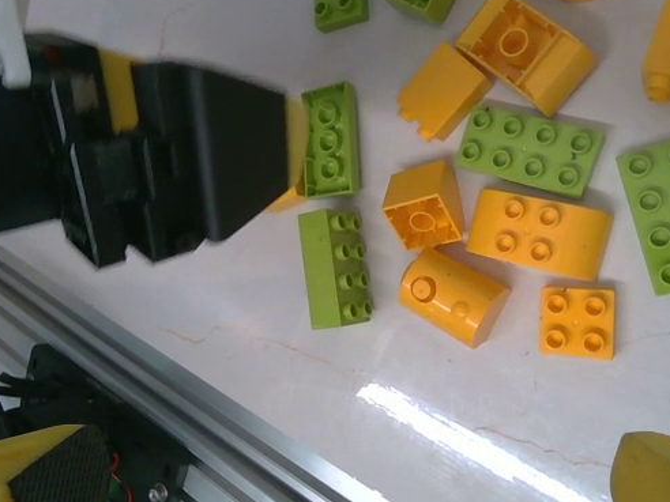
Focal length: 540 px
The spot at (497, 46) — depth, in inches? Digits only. 10.1
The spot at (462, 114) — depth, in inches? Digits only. 10.8
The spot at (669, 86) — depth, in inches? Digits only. 8.4
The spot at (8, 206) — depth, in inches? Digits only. 6.8
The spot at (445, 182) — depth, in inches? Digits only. 10.4
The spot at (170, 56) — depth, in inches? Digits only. 15.8
